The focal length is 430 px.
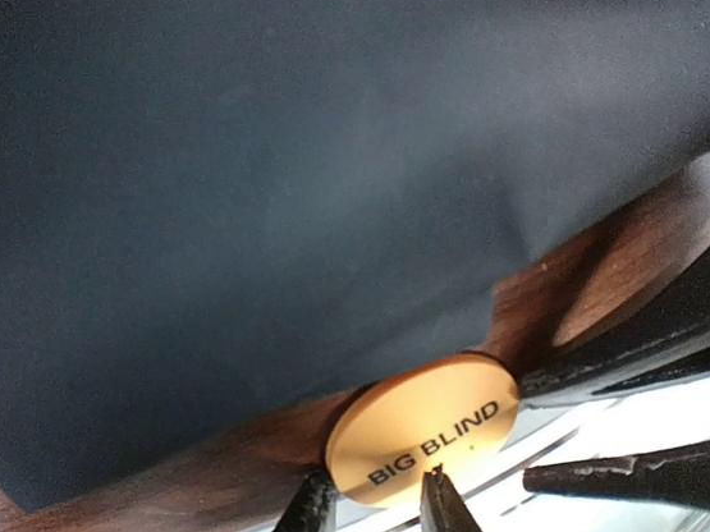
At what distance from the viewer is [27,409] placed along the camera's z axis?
1.75 inches

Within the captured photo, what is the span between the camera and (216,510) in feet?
0.290

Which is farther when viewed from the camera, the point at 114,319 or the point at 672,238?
the point at 672,238

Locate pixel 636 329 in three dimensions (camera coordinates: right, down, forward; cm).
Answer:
(5.5, 1.2, 7.1)

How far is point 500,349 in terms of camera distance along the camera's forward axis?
0.297 feet

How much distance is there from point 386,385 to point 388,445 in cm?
1.6

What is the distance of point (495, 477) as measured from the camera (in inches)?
4.64

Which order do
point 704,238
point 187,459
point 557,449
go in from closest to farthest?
point 187,459 < point 704,238 < point 557,449

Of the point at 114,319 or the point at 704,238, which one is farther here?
the point at 704,238

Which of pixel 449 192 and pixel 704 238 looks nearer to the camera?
pixel 449 192

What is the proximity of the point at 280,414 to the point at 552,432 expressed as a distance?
0.287 feet

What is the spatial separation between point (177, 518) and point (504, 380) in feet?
0.279

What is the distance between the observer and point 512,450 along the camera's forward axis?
11.4 cm

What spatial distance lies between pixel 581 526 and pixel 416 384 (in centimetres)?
18.0

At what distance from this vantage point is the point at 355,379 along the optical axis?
2.64 inches

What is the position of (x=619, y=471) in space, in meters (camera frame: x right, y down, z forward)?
(0.049, 0.038, 0.063)

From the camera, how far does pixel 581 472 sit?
0.231 ft

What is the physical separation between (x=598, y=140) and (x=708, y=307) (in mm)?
36

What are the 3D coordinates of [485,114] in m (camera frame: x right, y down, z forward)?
(0.018, -0.021, 0.054)

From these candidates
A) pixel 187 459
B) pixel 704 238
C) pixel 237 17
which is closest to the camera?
pixel 237 17

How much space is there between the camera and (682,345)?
0.207 ft

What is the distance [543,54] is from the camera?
2.13 inches
